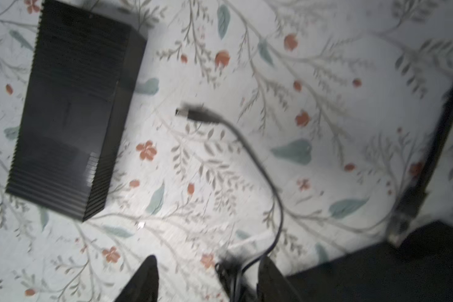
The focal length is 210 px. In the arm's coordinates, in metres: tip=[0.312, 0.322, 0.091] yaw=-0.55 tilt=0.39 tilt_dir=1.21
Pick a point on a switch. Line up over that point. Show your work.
Switch: at (76, 106)
Where the gripper would land: (213, 203)
Offset right in the image ≈ -0.097 m
Offset up in the image ≈ 0.074 m
Image right, in the arm's axes = (cos(yaw), sin(yaw)) = (cos(-0.55), sin(-0.55)) = (0.853, -0.523)
Image up, in the arm's axes = (-sin(yaw), cos(yaw)) = (0.523, 0.853)
Move = offset right * image right + offset up * image up = -0.097 * (0.853, -0.523) + 0.074 * (0.523, 0.853) = (-0.044, 0.114) m
Goal = tip + move = (0.312, 0.322) + (-0.044, 0.114) = (0.268, 0.436) m
Length of the move = sqrt((-0.044)^2 + 0.114^2) = 0.122 m
Lined up to begin with (within 0.02 m)? 0.122 >= 0.02, so no
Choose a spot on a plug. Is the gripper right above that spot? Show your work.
Plug: at (188, 112)
Where the gripper would land: (213, 203)
Offset right in the image ≈ -0.020 m
Offset up in the image ≈ 0.071 m
Image right, in the arm's axes = (cos(yaw), sin(yaw)) = (cos(-0.55), sin(-0.55)) = (0.853, -0.523)
Image up, in the arm's axes = (-sin(yaw), cos(yaw)) = (0.523, 0.853)
Move = offset right * image right + offset up * image up = -0.020 * (0.853, -0.523) + 0.071 * (0.523, 0.853) = (0.020, 0.071) m
Goal = tip + move = (0.312, 0.322) + (0.020, 0.071) = (0.332, 0.393) m
Length of the move = sqrt(0.020^2 + 0.071^2) = 0.074 m
Lined up (within 0.02 m)? 0.074 >= 0.02, so no
